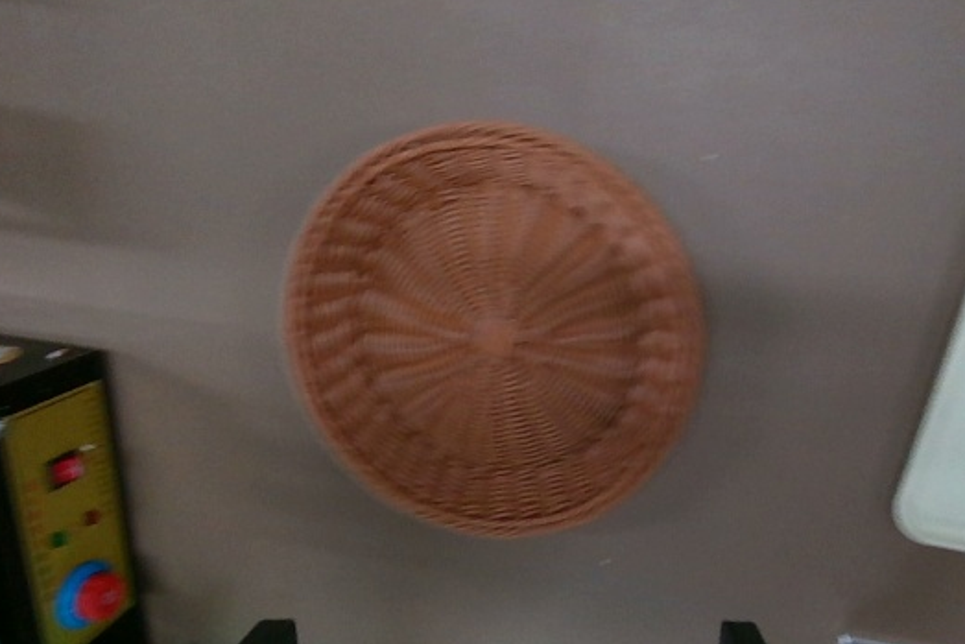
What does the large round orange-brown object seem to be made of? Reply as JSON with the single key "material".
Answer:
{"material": "wicker"}
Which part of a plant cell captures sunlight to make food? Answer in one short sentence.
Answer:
The chloroplast captures sunlight to make food.
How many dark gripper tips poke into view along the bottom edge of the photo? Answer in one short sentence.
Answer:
Two dark gripper tips are visible.
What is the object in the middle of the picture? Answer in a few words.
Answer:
A round, empty basket
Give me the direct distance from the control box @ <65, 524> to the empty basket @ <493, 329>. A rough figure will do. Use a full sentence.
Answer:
Measured in 3D, the distance from the control box @ <65, 524> to the empty basket @ <493, 329> is 387 millimetres.
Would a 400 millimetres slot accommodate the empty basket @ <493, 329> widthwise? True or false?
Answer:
true
